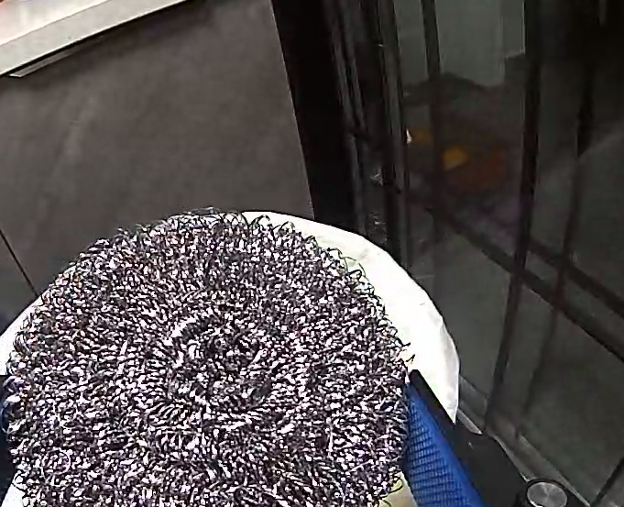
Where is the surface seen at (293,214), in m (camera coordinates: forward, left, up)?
(1.028, 0.033, 0.071)

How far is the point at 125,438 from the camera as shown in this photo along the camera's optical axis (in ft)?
0.300

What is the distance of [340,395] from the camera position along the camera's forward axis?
0.101m

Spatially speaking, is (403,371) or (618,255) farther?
(618,255)

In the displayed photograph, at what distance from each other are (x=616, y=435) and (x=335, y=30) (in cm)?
73.4

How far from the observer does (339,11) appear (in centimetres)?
86.1

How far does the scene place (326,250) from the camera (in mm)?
118

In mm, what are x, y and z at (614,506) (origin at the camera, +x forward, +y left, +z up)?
(666, -443, -350)

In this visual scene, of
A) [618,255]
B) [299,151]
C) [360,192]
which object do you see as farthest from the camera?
[360,192]

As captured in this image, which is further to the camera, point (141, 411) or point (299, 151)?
point (299, 151)

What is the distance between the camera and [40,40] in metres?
0.633

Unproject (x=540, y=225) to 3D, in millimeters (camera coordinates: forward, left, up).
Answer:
(625, -267, 31)

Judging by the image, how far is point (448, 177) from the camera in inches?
29.65

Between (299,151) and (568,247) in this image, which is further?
(299,151)

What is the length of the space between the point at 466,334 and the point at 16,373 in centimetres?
85.1

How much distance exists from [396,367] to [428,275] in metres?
0.828

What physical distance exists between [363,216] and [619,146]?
0.662 m

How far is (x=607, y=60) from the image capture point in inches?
17.28

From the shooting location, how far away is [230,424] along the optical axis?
9.4 cm

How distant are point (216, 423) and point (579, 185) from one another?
548 millimetres

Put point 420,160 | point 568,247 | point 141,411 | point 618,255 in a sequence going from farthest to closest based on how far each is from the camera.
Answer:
point 420,160, point 568,247, point 618,255, point 141,411

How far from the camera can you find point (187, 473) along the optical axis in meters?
0.089

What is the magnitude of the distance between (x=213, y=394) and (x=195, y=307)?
0.058 ft
